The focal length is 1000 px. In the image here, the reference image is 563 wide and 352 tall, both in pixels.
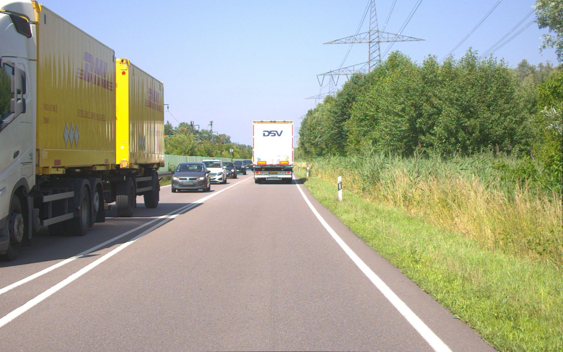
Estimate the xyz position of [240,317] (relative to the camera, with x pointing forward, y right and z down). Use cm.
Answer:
(969, -38, 139)

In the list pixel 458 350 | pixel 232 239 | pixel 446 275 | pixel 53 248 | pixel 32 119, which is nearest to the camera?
pixel 458 350

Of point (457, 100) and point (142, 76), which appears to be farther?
point (457, 100)

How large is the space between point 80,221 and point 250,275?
314 inches

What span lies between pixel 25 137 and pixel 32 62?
1.24m

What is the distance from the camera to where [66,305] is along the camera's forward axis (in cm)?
1043

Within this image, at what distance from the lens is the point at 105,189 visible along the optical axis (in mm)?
21152

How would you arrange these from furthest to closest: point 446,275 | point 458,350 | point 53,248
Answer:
point 53,248 → point 446,275 → point 458,350

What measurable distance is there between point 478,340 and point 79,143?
11268 mm

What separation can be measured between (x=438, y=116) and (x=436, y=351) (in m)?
39.9

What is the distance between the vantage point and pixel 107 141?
21.1 meters

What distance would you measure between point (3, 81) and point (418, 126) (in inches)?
1291

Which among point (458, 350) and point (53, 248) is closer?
point (458, 350)

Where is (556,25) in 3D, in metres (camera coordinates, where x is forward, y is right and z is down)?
(19.95, 5.49, -2.90)

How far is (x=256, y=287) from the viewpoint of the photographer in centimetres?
1199

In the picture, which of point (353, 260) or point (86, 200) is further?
point (86, 200)

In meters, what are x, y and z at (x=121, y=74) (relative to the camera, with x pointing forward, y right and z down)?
(22.92, -3.61, -2.22)

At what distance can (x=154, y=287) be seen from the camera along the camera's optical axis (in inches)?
469

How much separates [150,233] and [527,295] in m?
11.2

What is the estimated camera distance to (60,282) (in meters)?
12.4

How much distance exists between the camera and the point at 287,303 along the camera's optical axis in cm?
1066

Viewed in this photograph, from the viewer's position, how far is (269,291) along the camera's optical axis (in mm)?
11493

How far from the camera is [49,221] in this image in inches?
651
